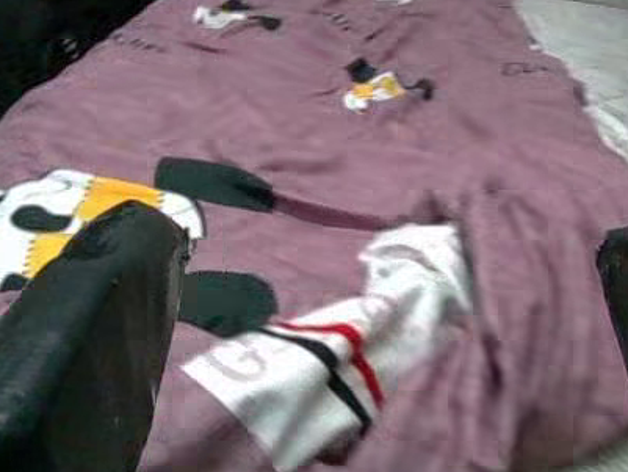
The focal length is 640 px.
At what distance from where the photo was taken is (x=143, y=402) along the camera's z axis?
0.279ft

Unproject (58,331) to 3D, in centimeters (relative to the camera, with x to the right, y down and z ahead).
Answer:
(-2.5, 0.9, 6.5)

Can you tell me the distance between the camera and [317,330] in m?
0.289

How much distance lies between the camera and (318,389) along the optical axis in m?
0.272

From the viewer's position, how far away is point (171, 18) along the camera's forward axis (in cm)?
90.0

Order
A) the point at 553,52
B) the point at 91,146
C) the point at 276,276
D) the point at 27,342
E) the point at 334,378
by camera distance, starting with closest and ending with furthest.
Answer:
the point at 27,342, the point at 334,378, the point at 276,276, the point at 91,146, the point at 553,52

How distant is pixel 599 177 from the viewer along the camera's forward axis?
1.840ft

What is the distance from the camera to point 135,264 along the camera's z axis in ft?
0.262

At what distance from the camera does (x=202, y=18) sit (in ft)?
2.977

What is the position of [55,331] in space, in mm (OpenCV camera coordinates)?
(-25, 9, 64)

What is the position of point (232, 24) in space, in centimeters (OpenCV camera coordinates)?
(-11.4, -29.8, 89.7)

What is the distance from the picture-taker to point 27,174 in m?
0.519

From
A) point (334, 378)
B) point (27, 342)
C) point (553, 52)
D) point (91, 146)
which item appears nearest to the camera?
point (27, 342)

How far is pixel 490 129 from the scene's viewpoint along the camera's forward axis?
2.141 feet

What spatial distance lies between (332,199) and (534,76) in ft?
1.393

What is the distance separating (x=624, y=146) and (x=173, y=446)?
0.648 metres

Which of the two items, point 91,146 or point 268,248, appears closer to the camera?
point 268,248

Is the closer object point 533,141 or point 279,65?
point 533,141

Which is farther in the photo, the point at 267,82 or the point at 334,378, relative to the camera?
the point at 267,82

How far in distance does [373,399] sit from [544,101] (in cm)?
55.0

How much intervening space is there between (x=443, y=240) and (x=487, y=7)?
2.868ft

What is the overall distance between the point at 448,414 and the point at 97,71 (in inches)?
23.65

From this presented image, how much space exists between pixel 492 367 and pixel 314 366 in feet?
0.274
